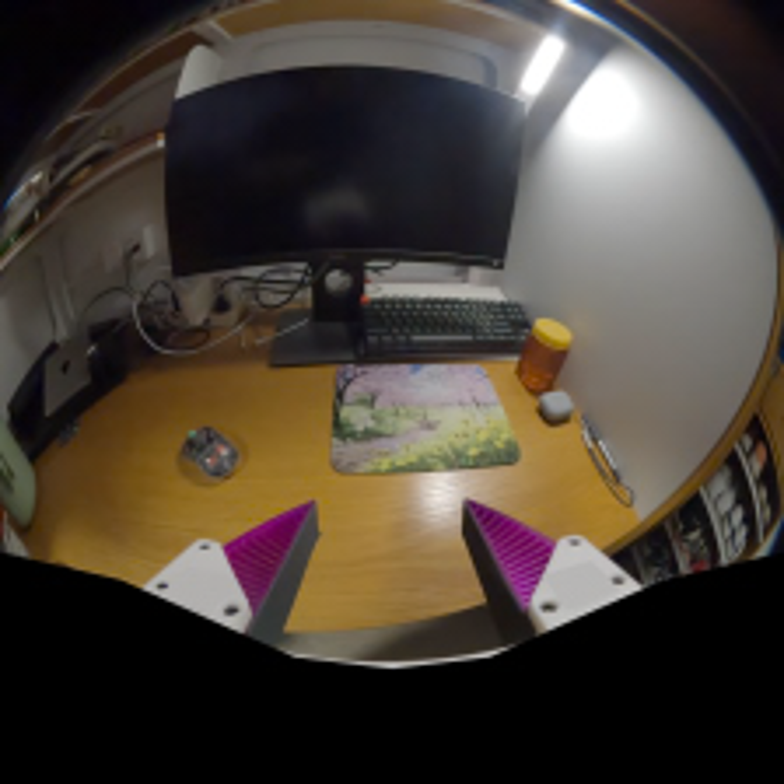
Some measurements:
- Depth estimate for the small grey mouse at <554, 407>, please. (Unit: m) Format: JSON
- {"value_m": 0.454}
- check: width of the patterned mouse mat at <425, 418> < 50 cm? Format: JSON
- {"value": true}
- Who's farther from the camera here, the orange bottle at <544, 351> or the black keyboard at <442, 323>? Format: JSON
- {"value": "black keyboard"}
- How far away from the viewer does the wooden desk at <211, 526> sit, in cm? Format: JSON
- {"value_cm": 29.0}
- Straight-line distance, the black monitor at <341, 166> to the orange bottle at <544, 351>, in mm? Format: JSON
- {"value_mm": 431}
